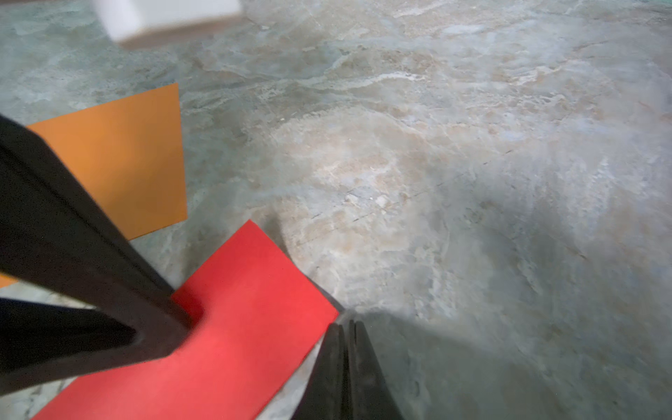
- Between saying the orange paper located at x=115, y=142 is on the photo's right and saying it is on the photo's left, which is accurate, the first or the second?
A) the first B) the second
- B
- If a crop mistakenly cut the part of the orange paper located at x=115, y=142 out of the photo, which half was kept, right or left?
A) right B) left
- A
